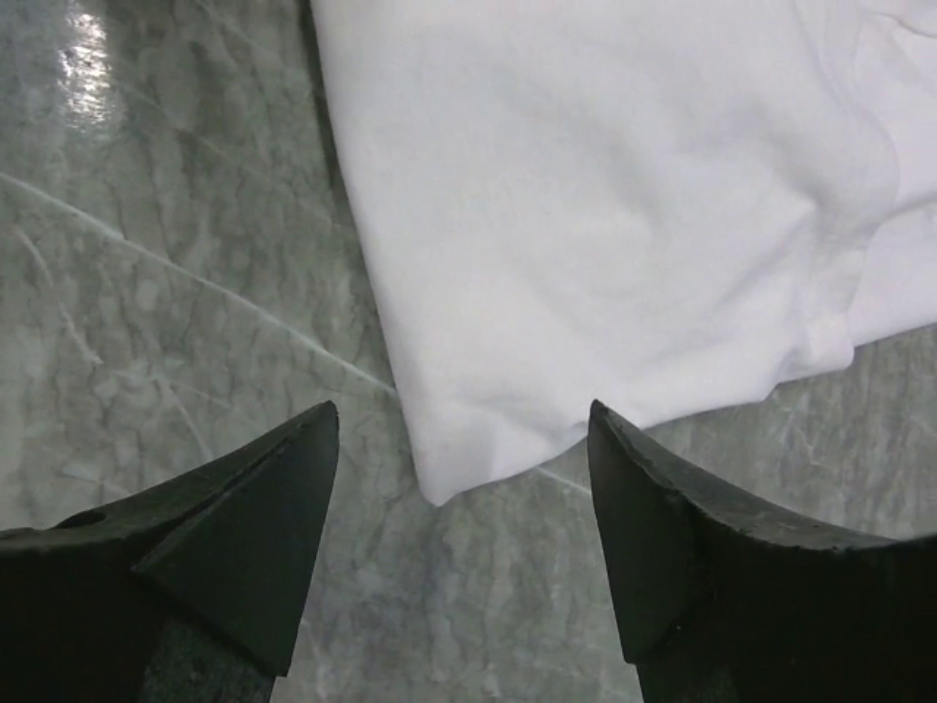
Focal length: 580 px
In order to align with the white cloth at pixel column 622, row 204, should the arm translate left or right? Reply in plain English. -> Right, as far as I can tell.
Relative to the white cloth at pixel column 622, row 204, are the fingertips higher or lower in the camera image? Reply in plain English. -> The fingertips are lower in the camera image.
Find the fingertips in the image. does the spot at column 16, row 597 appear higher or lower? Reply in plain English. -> In the image, the spot at column 16, row 597 appears lower than the fingertips.
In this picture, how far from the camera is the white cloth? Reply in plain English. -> 8.0 inches or so.
